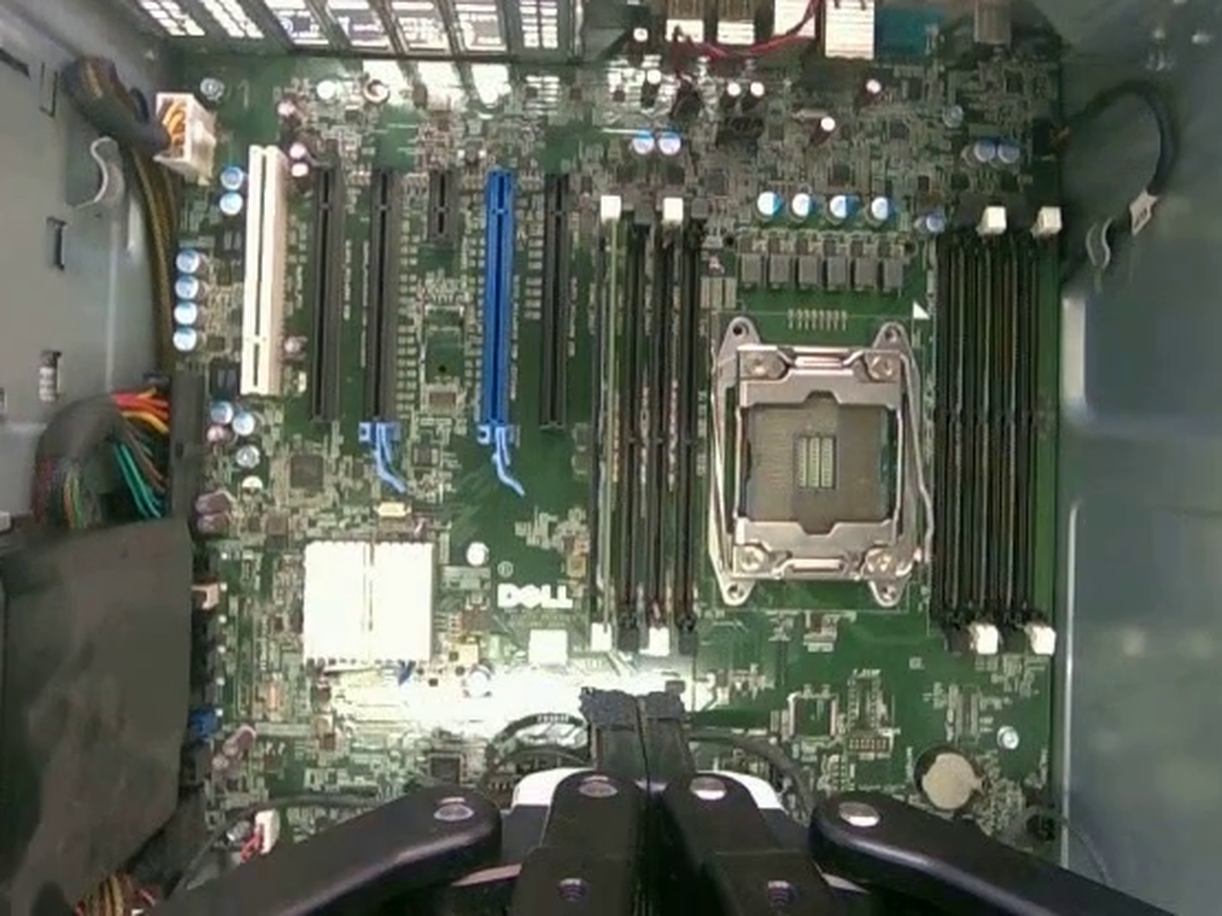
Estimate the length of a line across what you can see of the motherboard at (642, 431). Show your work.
Actual size ≈ 30.5 cm
Edge pixels: (209, 428), (1052, 435)
Size in pixels = √((1052 - 209)² + (435 - 428)²) = 843 px
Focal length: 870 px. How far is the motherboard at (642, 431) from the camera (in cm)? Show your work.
Distance from the camera = focal length · actual size / size in pixels = 870 · 30.5 / 843 = 31.5 cm
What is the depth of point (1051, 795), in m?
0.32
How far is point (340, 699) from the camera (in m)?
0.31
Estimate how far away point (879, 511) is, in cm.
31.6
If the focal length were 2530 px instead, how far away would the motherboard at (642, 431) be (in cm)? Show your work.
Distance from the camera = focal length · actual size / size in pixels = 2530 · 30.5 / 843 = 91.5 cm
